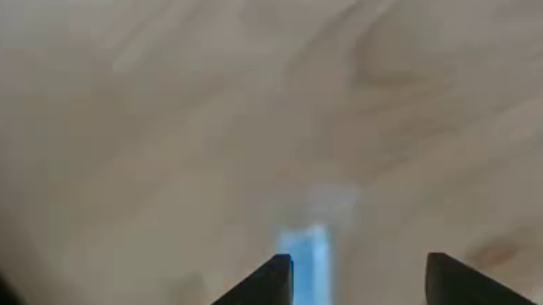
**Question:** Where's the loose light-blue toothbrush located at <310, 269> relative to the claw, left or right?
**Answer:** left

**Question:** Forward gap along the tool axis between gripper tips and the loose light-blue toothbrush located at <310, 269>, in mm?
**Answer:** 37 millimetres

